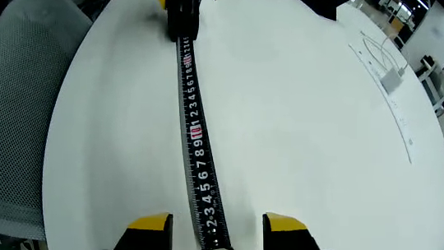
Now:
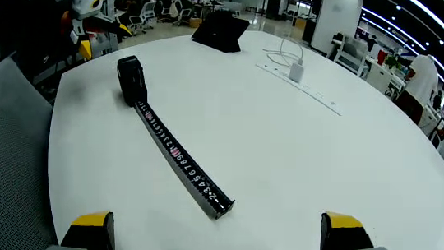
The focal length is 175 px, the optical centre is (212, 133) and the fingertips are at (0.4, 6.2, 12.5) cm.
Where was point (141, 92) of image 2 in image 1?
[191, 25]
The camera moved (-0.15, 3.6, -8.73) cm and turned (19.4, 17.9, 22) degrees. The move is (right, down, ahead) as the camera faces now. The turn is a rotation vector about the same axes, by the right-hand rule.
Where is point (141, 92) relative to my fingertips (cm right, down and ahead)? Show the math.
Same point in image 1: (191, 25)
Lens distortion: noticeable, but triangulation still works here
With the camera's turn undone = (191, 25) rotated by (-19.4, -17.9, -22) degrees = (110, 112)
Parallax in x = 110 - 141 = -31 px
Pixels from centre = 110 - 212 = -102 px
Depth = (focal length * move right - pixels from centre * move ahead) / parallax = (175 * (-0.15) - (-102) * (-8.73)) / (-31) = (-26.25 - 890.46) / (-31) = -916.71 / (-31) = 29.6 cm
Right of the camera ≈ -12.9 cm
Down from the camera ≈ -7.5 cm
Offset = (right, down, depth) - fingertips = (-12.9, -7.5, 29.6) - (0.4, 6.2, 12.5) = (-13.3, -13.7, 17.1) cm
Would the fingertips close on that exact spot? no
